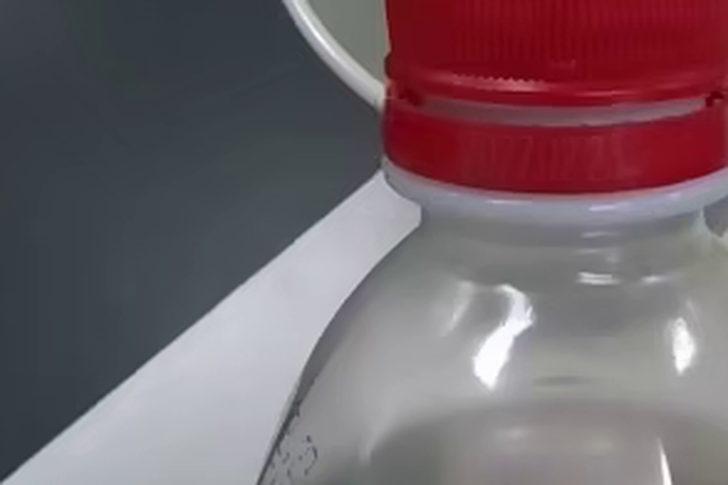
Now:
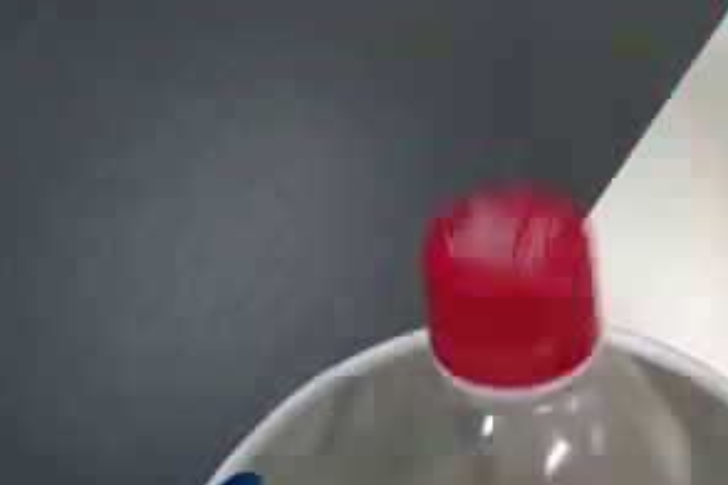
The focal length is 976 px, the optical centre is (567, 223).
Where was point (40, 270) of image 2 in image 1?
[145, 156]
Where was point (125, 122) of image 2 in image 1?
[254, 45]
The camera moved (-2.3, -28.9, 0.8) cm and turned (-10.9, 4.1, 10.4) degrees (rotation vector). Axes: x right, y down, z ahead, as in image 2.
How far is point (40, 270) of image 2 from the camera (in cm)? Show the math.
Same point in image 1: (145, 156)
Lens distortion: small
Without the rotation = (145, 156) rotated by (10.9, -4.1, -10.4) degrees = (25, 50)
Disparity in y = 50 - 270 = -220 px
Pixels from centre = 50 - 223 = -173 px
Depth = (focal length · move down - pixels from centre · move ahead) / disparity = (976 · (-28.9) - (-173) · 0.8) / (-220) = (-28206.4 - (-138.4)) / (-220) = -28068 / (-220) = 127.6 cm
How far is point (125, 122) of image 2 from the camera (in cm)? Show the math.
Same point in image 1: (254, 45)
Lens distortion: small
Without the rotation = (254, 45) rotated by (10.9, -4.1, -10.4) degrees = (110, -91)
Disparity in y = -91 - 122 = -213 px
Pixels from centre = -91 - 223 = -314 px
Depth = (focal length · move down - pixels from centre · move ahead) / disparity = (976 · (-28.9) - (-314) · 0.8) / (-213) = (-28206.4 - (-251.2)) / (-213) = -27955.2 / (-213) = 131.2 cm
